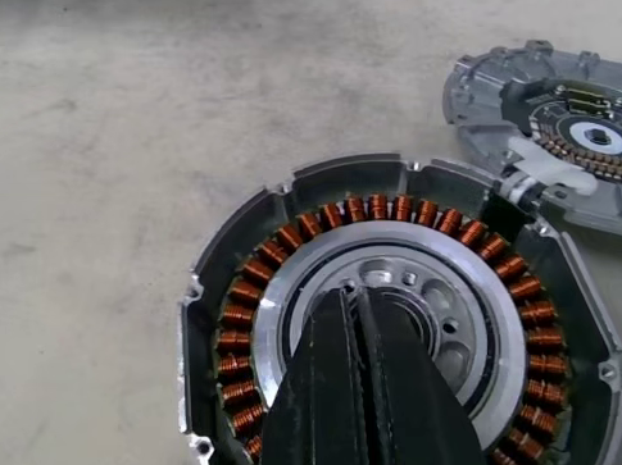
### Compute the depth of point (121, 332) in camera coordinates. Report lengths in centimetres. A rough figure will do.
I'd say 14 centimetres.

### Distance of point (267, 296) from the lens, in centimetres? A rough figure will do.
I'd estimate 11 centimetres.

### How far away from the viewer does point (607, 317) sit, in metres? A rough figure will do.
Approximately 0.11 metres.

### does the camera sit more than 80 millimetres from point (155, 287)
Yes

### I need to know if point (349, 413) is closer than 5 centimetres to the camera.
No

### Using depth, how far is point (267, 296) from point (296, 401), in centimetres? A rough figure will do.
Straight line: 4 centimetres.

